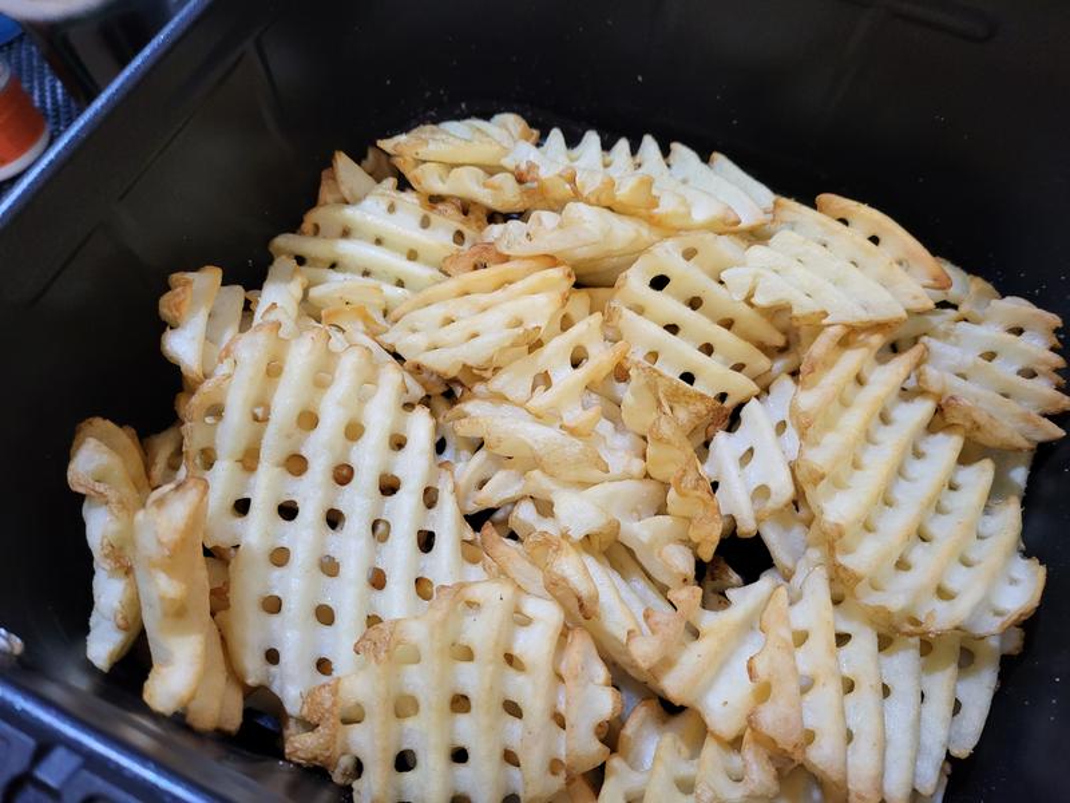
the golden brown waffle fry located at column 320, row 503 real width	43 millimeters.
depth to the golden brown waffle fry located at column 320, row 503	234 millimeters.
